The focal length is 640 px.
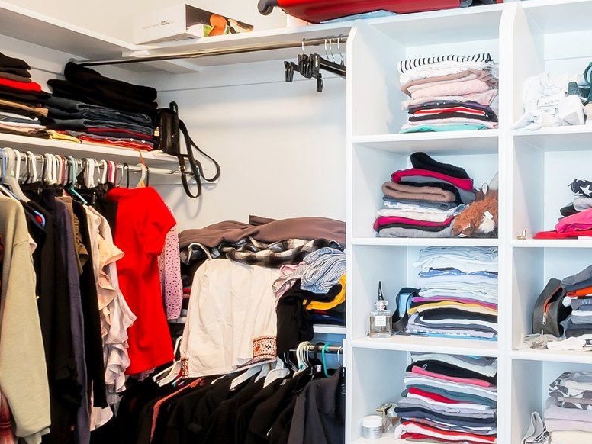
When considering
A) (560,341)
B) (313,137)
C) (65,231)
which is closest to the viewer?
(560,341)

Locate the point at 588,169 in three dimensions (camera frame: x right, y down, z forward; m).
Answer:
(0.99, -0.18, 2.00)

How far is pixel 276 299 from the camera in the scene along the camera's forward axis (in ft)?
7.79

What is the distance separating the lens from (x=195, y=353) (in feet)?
8.12

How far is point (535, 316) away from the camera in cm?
193

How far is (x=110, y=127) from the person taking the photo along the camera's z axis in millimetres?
2719

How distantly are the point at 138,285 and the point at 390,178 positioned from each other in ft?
3.11

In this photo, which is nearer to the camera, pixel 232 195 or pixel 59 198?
pixel 59 198

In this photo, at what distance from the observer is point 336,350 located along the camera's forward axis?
7.33 ft

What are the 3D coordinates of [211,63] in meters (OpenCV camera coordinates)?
(-0.30, -0.65, 2.84)

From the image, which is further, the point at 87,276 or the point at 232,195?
the point at 232,195

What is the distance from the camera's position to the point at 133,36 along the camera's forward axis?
3187 millimetres

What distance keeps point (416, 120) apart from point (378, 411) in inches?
38.8

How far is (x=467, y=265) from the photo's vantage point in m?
1.99

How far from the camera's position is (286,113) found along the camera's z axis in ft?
8.97

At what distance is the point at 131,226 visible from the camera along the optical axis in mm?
2429

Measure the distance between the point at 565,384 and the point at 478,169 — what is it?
833 mm

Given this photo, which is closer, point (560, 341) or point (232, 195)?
point (560, 341)

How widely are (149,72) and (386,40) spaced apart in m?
1.21

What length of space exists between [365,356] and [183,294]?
0.86 metres

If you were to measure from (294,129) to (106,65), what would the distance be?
856 mm

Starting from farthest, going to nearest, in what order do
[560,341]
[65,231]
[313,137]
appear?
1. [313,137]
2. [65,231]
3. [560,341]

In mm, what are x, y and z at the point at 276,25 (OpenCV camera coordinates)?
(-46, -825, 2834)
